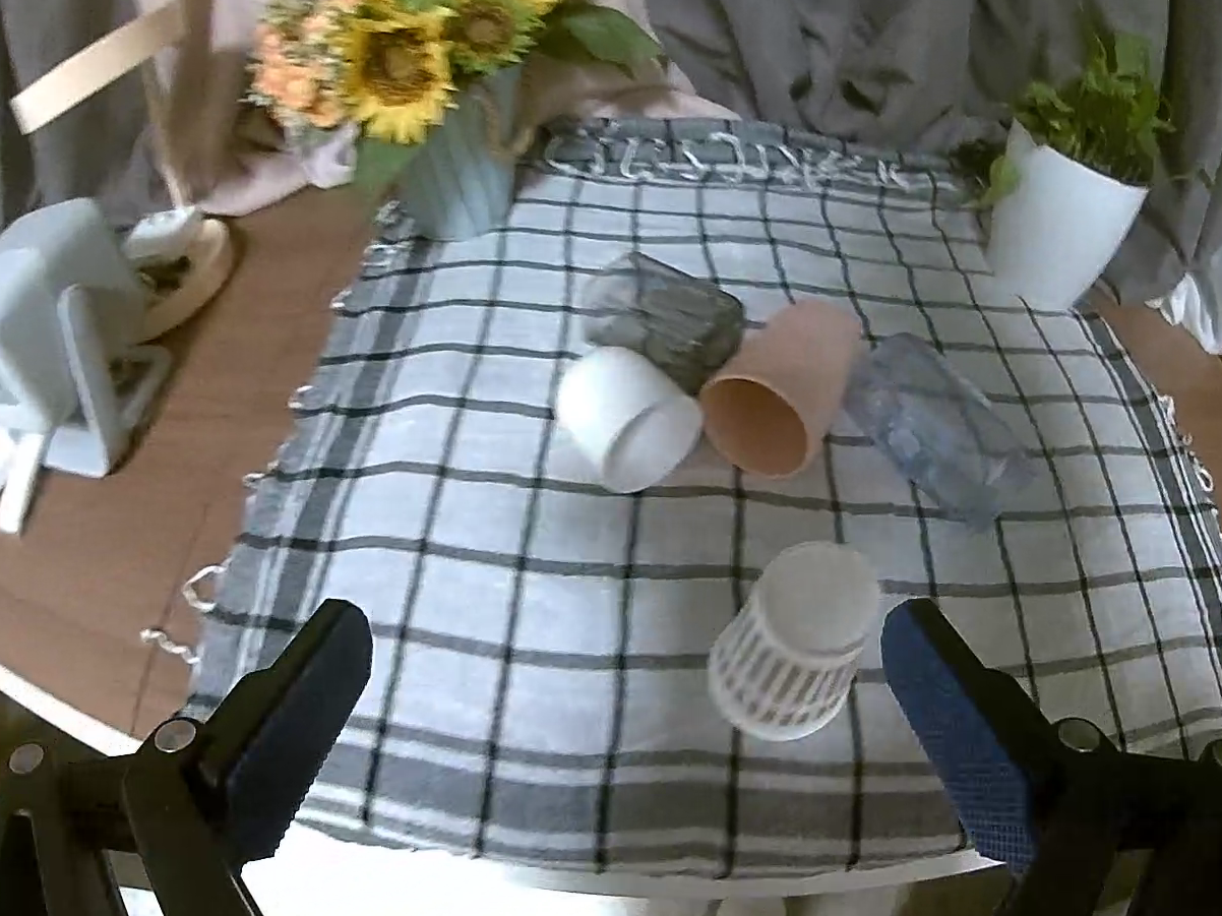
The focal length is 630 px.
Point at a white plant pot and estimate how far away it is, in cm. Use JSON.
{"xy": [1065, 221], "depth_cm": 41.0}
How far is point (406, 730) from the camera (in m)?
0.28
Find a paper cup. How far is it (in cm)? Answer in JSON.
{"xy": [783, 666], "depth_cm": 22.2}
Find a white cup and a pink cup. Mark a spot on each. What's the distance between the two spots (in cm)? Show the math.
White cup: at (619, 409), depth ≈ 32.7 cm
Pink cup: at (794, 400), depth ≈ 32.4 cm
Difference in the image plane ≈ 9.3 cm
Depth difference = 32.7 - 32.4 = 0.3 cm
Distance = √(difference in the image plane² + depth difference²) = √(9.3² + 0.3²) = 9.3 cm
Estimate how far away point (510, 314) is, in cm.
47.0
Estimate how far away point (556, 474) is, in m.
0.38
